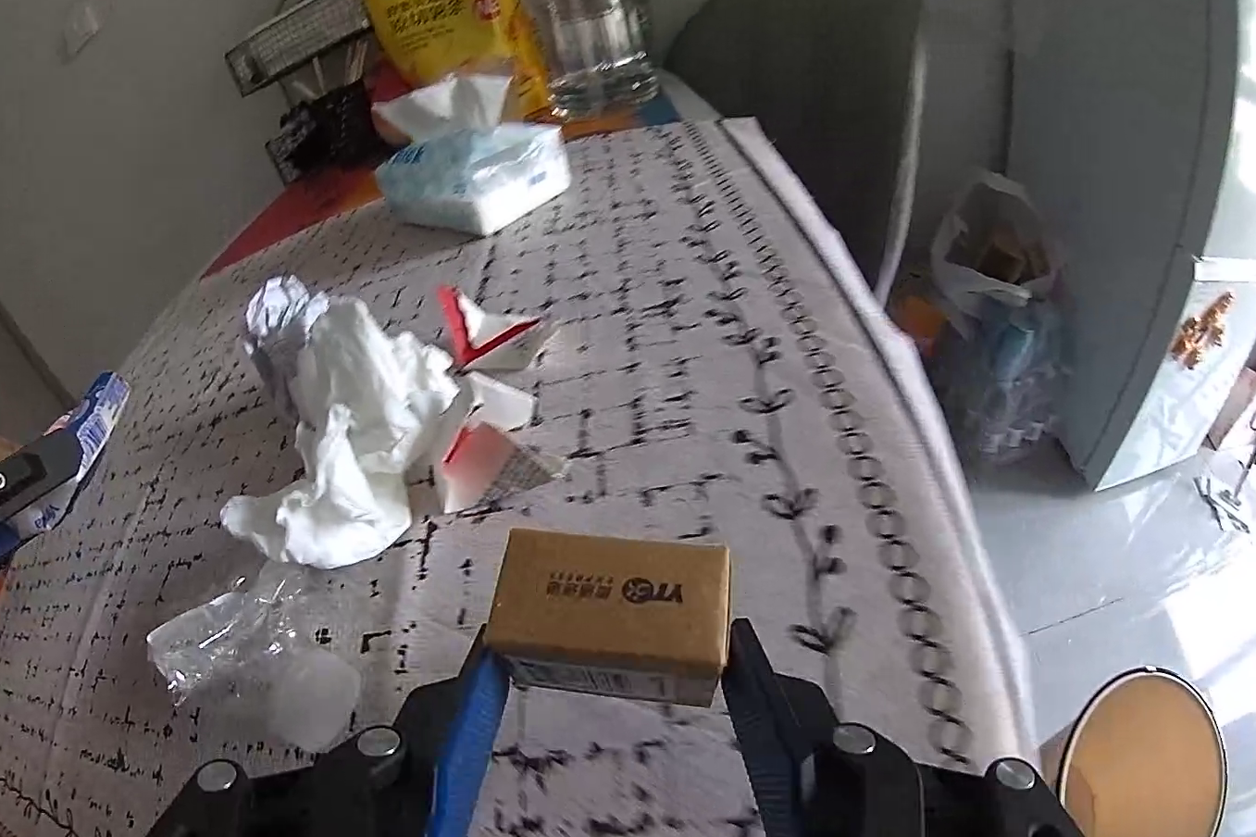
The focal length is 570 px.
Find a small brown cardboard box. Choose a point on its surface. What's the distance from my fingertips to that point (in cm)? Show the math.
Where the fingertips would meet: pixel (616, 645), depth: about 12.9 cm
Small brown cardboard box: pixel (613, 604), depth: about 10.4 cm
Forward = object depth - fingertip depth = 10.4 - 12.9 = -2.5 cm
Right of the fingertips: about -0.1 cm
Down from the fingertips: about -1.5 cm
Total distance = sqrt(forward^2 + right^2 + down^2) = sqrt((-2.5)^2 + (-0.1)^2 + (-1.5)^2) = 2.9 cm
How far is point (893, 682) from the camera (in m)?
0.138
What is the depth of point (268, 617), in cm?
15.3
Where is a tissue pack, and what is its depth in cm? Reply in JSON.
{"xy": [474, 173], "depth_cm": 33.2}
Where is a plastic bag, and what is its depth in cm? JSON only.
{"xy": [992, 243], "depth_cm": 83.9}
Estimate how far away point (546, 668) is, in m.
0.104
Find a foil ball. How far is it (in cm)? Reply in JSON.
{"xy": [279, 307], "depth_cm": 24.7}
